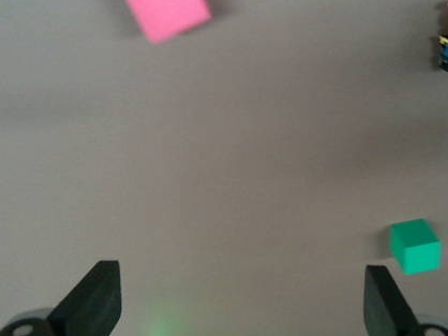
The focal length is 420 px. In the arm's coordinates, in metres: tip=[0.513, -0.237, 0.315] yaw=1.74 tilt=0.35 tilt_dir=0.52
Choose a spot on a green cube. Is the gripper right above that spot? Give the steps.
Green cube: pixel (414, 244)
Going straight down, the gripper lands at: (222, 69)
Gap right in the image ≈ 0.240 m
Gap up in the image ≈ -0.242 m
Image right, in the arm's axes = (cos(yaw), sin(yaw)) = (cos(1.74), sin(1.74)) = (-0.168, 0.986)
Image up, in the arm's axes = (-sin(yaw), cos(yaw)) = (-0.986, -0.168)
Move = gap right × image right + gap up × image up = 0.240 × (-0.168, 0.986) + (-0.242) × (-0.986, -0.168) = (0.198, 0.277) m
New position = tip + move = (0.513, -0.237) + (0.198, 0.277) = (0.711, 0.040) m
Length of the move = √(0.198² + 0.277²) = 0.340 m
Lined up (within 0.02 m)? 0.340 ≥ 0.02, so no
